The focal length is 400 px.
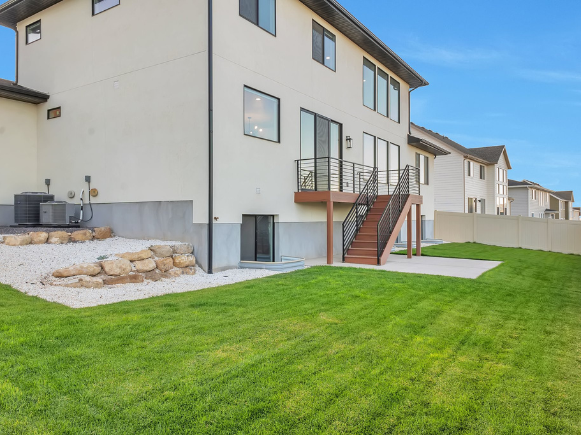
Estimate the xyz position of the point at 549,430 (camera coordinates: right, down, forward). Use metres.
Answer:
(1.76, 1.45, 2.71)

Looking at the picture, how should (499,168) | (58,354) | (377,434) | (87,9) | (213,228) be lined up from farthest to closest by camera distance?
(499,168)
(87,9)
(213,228)
(58,354)
(377,434)

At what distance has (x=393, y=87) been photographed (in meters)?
18.6

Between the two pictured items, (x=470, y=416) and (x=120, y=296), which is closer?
(x=470, y=416)

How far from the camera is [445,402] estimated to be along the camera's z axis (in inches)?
122

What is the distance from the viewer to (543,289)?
8.29 meters

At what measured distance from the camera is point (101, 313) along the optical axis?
5.50 metres

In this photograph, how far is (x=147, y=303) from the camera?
627cm

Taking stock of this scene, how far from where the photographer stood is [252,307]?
5984mm

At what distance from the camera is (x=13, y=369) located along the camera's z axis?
11.2 ft

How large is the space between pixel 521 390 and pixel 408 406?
107 cm

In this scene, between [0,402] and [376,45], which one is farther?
[376,45]

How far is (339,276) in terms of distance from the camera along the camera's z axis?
28.5 ft

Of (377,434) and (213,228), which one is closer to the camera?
(377,434)

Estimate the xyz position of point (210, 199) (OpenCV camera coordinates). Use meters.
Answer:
(-1.85, -0.43, 9.38)

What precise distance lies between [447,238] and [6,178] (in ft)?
70.5

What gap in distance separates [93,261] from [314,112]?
320 inches

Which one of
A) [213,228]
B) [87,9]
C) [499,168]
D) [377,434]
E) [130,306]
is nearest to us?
[377,434]

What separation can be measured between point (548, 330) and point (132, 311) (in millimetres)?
5546

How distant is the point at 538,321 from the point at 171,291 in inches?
236

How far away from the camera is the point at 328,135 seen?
13681 millimetres

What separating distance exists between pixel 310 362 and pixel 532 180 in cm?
5513

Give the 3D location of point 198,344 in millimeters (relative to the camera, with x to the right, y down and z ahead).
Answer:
(-976, 1342, 4270)
